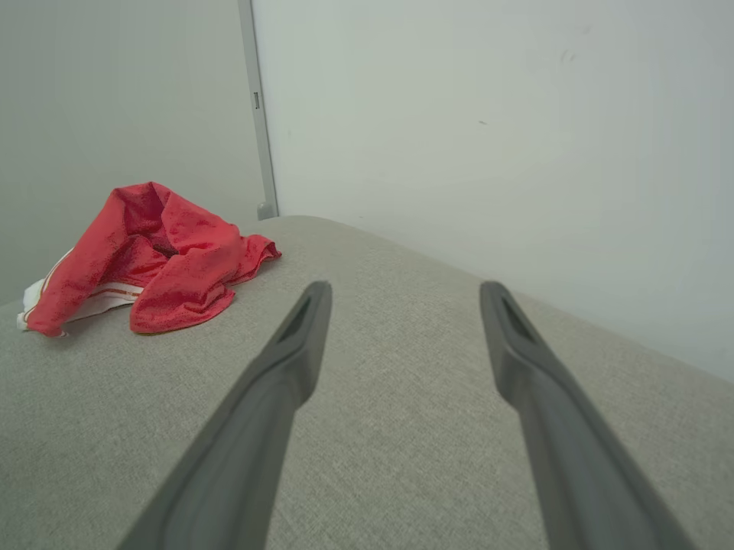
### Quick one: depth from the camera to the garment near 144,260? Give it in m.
0.410 meters.

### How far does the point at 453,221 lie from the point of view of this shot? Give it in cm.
64.0 centimeters.

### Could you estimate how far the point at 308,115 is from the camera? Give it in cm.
83.4 centimeters.

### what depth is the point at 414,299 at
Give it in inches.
15.7 inches.

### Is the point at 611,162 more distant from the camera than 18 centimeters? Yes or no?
Yes.

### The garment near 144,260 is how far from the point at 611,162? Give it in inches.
21.7 inches.

